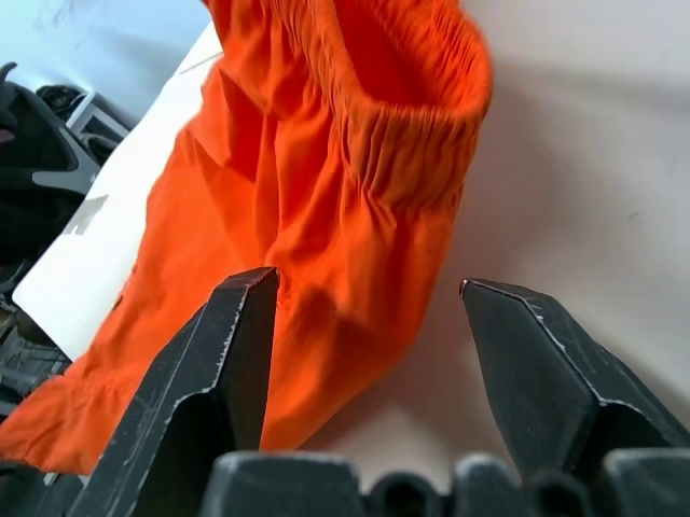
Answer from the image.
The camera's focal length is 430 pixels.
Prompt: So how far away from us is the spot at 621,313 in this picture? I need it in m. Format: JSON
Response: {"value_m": 0.106}

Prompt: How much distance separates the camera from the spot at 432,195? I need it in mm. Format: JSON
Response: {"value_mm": 102}

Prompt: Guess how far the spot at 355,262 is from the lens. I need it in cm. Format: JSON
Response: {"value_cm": 10.5}

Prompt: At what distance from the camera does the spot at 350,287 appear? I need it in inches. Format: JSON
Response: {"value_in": 4.2}

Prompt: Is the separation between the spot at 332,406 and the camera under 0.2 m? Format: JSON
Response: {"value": true}

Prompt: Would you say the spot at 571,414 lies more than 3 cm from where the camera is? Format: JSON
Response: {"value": true}

